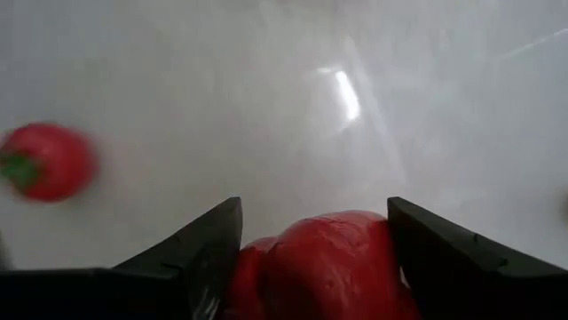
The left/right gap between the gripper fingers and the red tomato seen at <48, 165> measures 205 millimeters to the left.
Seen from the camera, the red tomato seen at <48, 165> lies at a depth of 235 millimeters.
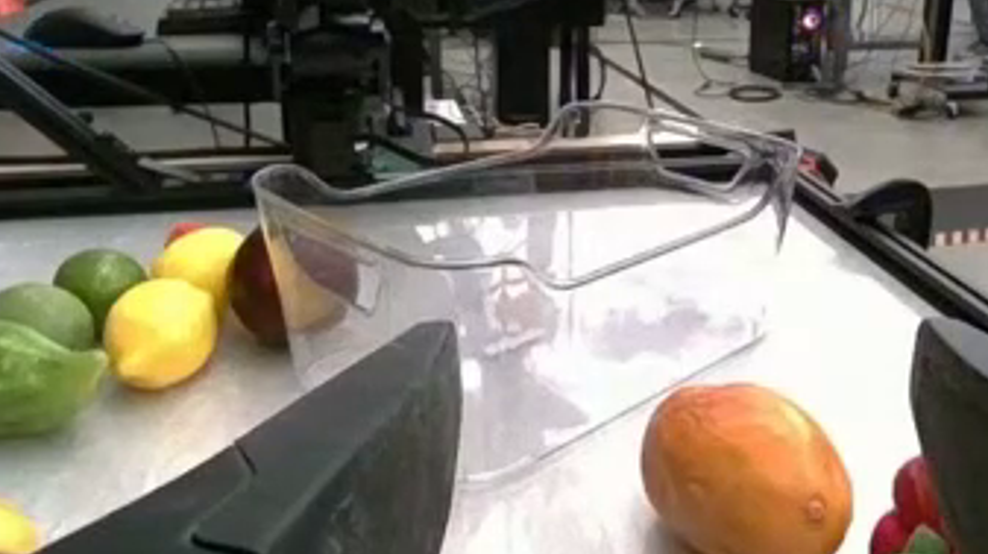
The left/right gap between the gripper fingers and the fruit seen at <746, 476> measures 41 millimeters to the right.
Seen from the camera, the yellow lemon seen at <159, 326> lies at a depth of 456 millimeters.
